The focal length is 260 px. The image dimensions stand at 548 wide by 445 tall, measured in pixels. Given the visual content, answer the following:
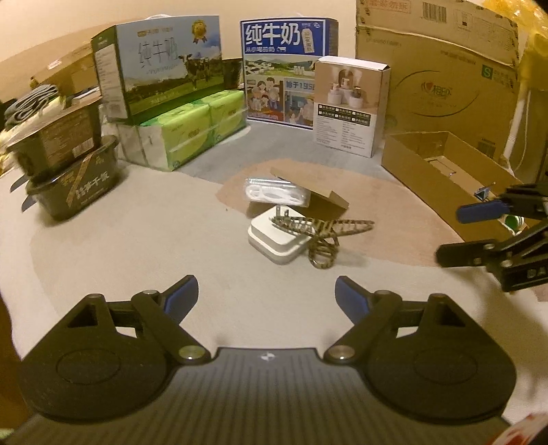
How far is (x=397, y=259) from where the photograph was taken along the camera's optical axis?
0.274 m

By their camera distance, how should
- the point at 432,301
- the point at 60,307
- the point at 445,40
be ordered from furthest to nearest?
the point at 445,40 → the point at 60,307 → the point at 432,301

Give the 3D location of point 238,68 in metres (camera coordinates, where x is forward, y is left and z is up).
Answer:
(0.588, 0.076, 0.391)

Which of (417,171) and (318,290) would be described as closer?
(318,290)

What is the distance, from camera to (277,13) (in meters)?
0.951

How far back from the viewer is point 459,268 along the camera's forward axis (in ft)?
0.828

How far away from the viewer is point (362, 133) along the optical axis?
45.1 cm

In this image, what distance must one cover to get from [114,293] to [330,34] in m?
0.601

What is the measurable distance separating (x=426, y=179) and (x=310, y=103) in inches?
13.02

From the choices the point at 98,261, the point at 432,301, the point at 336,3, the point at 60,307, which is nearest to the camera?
the point at 432,301

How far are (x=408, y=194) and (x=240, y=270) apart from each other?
0.295 metres

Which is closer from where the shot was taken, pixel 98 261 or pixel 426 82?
pixel 98 261

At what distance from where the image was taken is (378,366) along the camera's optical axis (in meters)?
0.051

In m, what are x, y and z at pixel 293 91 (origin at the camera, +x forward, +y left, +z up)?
(0.553, -0.061, 0.296)

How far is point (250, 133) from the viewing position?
1.875 ft

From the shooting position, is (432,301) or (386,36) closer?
(432,301)

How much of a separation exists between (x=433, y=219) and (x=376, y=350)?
0.349 meters

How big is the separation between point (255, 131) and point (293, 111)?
107 mm

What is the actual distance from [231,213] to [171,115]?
24.0 cm

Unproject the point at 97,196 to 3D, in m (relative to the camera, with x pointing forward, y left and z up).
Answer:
(0.393, 0.310, 0.038)

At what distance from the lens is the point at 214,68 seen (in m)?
0.514

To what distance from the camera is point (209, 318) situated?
227 millimetres

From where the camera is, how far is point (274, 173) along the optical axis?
323 millimetres
